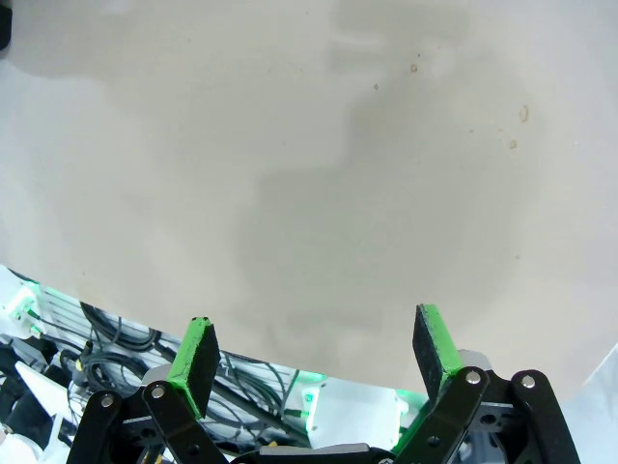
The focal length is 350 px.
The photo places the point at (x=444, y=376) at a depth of 4 in.
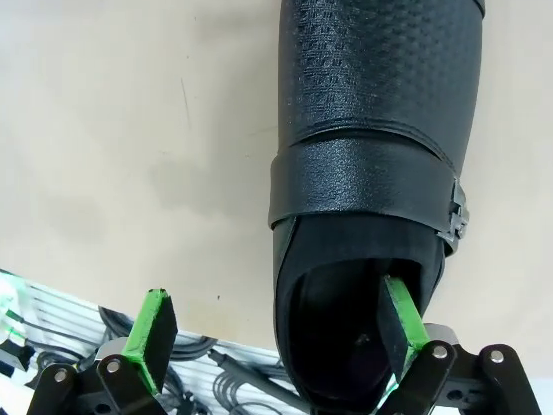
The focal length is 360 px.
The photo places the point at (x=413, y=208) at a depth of 4 in.
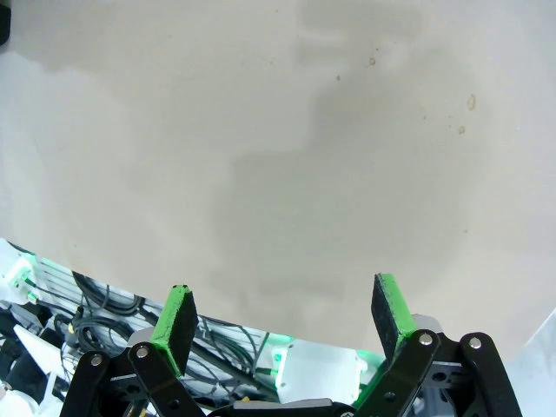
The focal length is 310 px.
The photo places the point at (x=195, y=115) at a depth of 9 in.
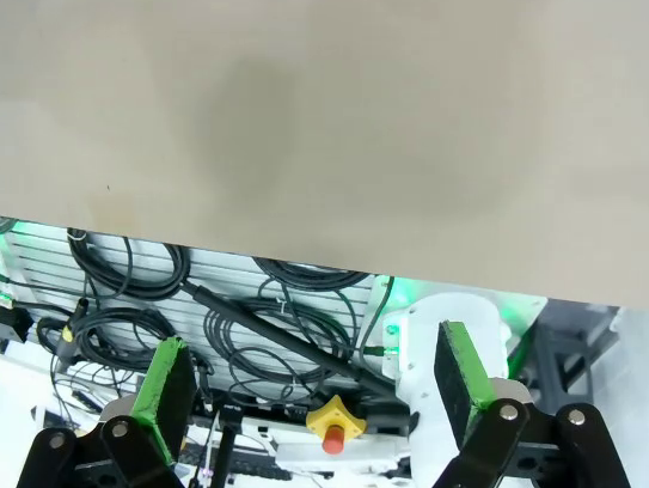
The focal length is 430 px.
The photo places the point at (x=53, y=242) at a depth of 23 in.
